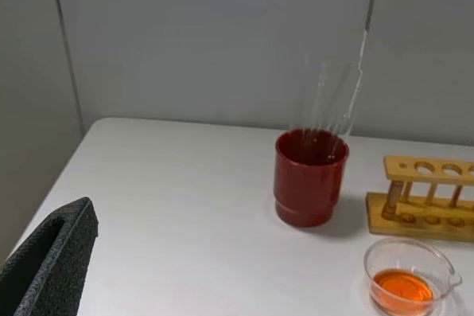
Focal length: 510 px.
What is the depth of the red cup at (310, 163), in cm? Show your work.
Physical span ≈ 11.2 cm
Edge pixels: (309, 226), (312, 128)
Span in the image = √((312 − 309)² + (226 − 128)²) = 98 px
Distance = focal length × physical span ÷ span in the image = 510 × 11.2 ÷ 98 = 58.3 cm
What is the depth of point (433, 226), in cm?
59.2
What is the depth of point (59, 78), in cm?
74.4
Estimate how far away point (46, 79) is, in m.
0.75
